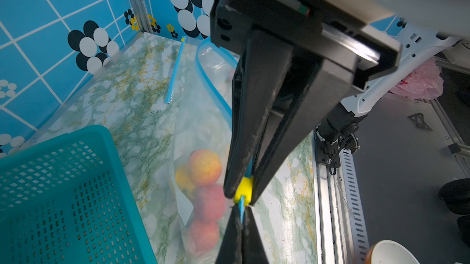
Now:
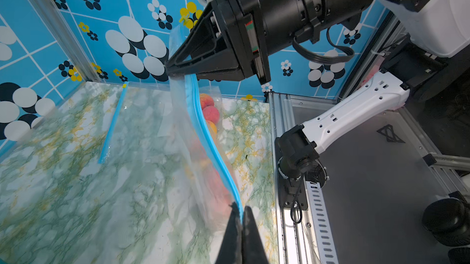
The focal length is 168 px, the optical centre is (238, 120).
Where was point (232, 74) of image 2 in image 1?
moved
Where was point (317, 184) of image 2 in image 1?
[349, 151]
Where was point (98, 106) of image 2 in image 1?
[157, 56]
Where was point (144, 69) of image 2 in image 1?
[196, 28]
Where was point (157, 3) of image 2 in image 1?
out of view
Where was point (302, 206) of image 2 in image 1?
[335, 164]
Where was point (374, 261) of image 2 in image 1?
[392, 214]
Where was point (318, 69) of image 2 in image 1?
hidden
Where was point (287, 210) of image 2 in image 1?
[323, 165]
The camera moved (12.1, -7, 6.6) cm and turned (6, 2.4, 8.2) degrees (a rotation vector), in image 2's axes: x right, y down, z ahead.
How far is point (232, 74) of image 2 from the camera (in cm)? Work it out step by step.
Same point in image 1: it moved, so can't triangulate
Depth by eye ~ 16.1 cm
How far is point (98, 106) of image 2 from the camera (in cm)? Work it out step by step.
Same point in image 1: (157, 56)
Lens distortion: small
Without the rotation = (157, 56) rotated by (-6, -2.4, -8.2) degrees = (144, 87)
Disparity in x = 144 - 98 = 46 px
Pixels from centre = 144 - 238 = -94 px
Depth = (focal length * move right - pixels from centre * move ahead) / disparity = (168 * 12.1 - (-94) * 6.6) / 46 = (2032.8 - (-620.4)) / 46 = 2653.2 / 46 = 57.7 cm
